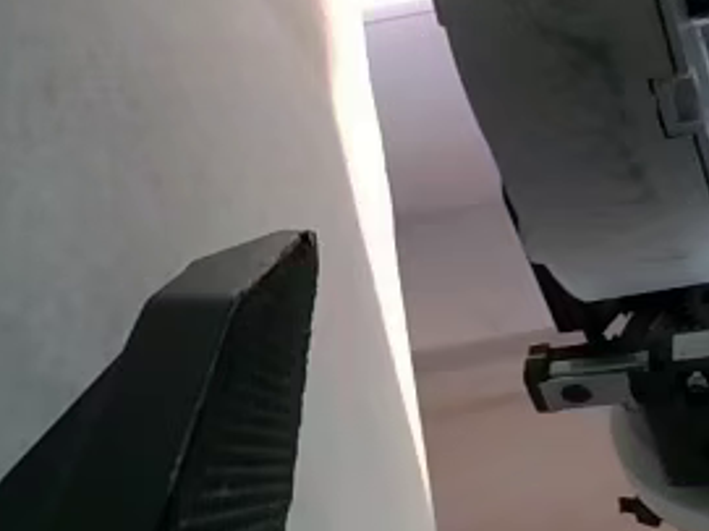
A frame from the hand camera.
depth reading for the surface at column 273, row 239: 11.0cm
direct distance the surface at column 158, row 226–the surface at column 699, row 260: 15.4cm
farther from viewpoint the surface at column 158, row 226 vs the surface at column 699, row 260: The surface at column 158, row 226
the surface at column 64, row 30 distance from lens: 21.8cm
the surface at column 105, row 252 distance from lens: 22.1cm
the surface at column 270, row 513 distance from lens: 9.1cm
